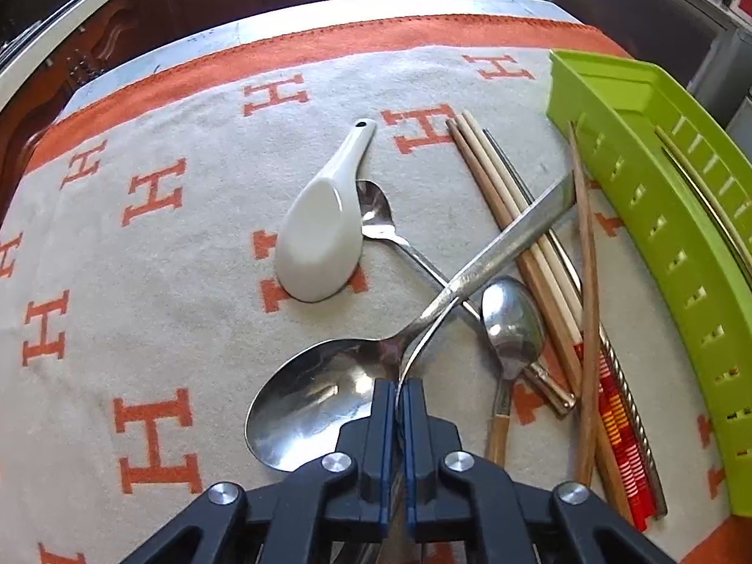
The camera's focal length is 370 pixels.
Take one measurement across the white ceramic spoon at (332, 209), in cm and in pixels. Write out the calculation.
Physical size ~ 3.2 cm
Endpoints: (291, 205), (360, 213)
Size in pixels = sqrt((360 - 291)**2 + (213 - 205)**2) = 69 px
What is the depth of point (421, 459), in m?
0.08
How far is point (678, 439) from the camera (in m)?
0.12
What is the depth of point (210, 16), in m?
0.66
